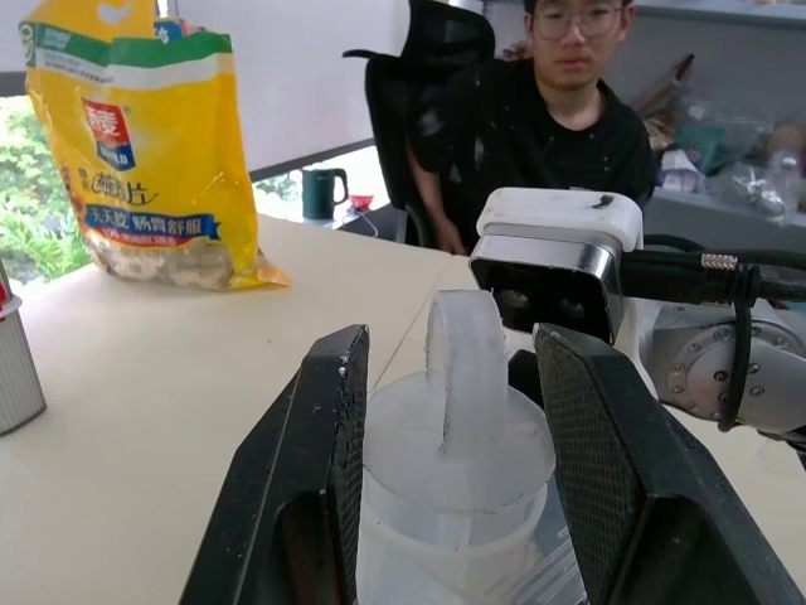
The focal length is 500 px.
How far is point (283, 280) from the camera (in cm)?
57.1
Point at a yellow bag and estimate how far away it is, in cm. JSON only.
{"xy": [139, 110], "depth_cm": 42.2}
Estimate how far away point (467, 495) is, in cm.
9.4
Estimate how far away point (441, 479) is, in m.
0.097
